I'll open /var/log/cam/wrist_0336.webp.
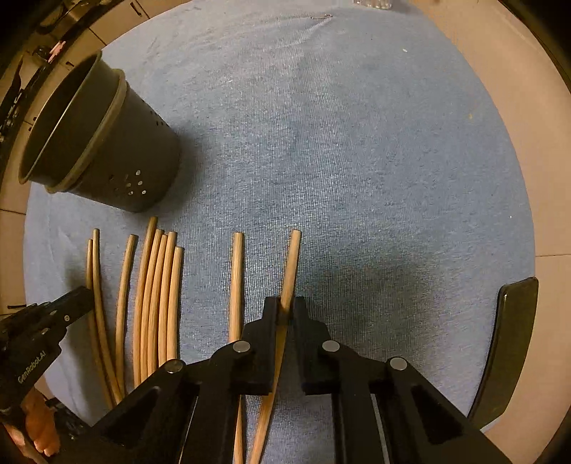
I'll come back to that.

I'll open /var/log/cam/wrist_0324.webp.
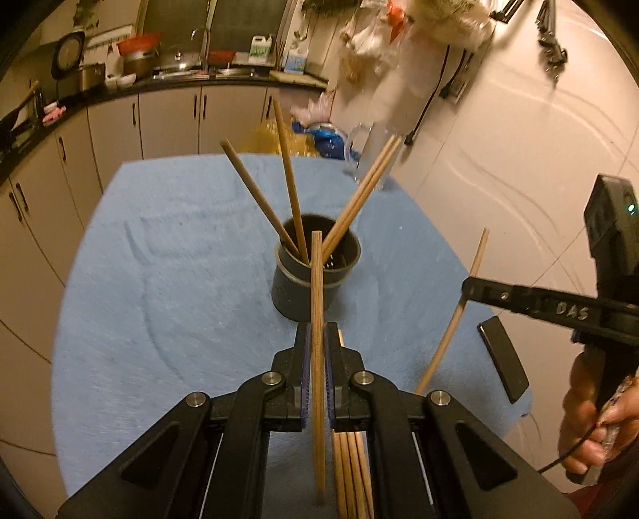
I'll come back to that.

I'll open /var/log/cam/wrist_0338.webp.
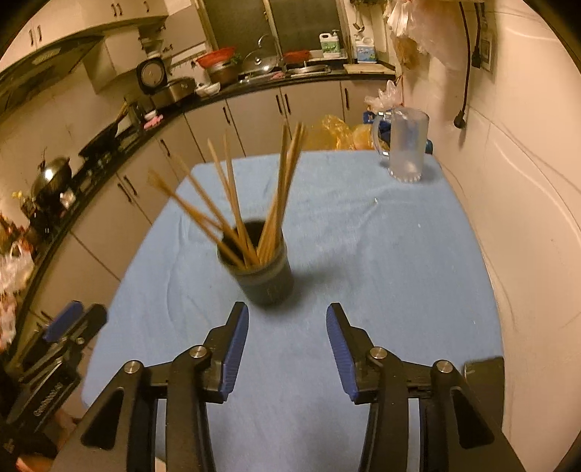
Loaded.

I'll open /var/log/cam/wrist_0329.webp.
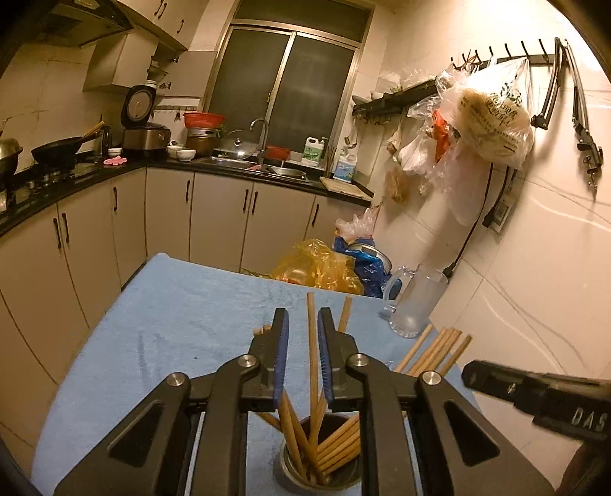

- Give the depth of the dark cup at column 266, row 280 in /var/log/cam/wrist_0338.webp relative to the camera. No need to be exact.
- 10 inches
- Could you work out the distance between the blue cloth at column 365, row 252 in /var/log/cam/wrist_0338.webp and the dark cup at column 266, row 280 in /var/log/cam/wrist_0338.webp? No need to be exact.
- 7 inches
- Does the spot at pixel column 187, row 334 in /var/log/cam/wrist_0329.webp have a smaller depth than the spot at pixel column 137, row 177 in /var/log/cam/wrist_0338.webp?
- yes
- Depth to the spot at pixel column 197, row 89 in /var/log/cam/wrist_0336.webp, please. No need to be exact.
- 5 inches
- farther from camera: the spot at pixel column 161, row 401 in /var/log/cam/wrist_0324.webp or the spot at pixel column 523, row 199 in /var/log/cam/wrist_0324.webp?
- the spot at pixel column 523, row 199 in /var/log/cam/wrist_0324.webp
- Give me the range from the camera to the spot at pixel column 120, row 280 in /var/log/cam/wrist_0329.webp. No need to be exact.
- 44 inches
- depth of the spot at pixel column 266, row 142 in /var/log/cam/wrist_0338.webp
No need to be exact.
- 59 inches
